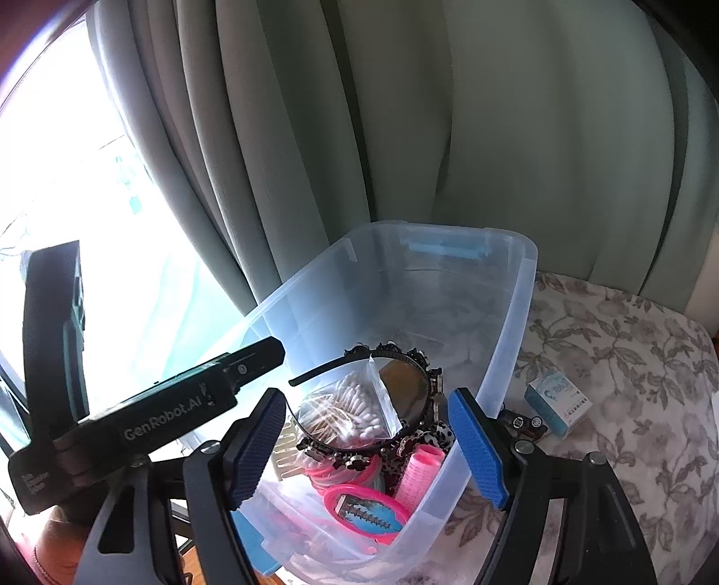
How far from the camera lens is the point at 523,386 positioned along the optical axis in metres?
0.283

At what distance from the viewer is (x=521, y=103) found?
0.772ft

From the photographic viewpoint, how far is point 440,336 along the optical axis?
0.379 metres

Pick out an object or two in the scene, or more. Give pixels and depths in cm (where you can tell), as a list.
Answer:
- small blue-and-white box (557, 400): 23.0 cm
- pink-rimmed mirror (366, 511)
- floral-patterned cloth (629, 360)

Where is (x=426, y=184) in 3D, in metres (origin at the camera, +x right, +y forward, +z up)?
(0.104, 0.414, 0.220)

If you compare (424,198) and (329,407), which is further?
(424,198)

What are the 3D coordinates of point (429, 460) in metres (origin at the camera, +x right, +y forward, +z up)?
(0.042, 0.156, -0.091)

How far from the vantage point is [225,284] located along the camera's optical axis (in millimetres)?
362

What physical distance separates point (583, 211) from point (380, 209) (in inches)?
13.45

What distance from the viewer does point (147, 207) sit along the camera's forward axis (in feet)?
2.704

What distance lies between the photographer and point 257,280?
0.298 m

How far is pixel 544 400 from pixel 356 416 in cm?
19.9

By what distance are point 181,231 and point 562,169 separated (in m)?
0.526

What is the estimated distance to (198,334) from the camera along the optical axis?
747 mm

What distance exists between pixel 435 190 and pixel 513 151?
0.536ft

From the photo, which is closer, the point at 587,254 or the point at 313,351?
the point at 313,351

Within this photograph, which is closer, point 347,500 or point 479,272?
point 347,500

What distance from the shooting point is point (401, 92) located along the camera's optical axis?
0.991 ft
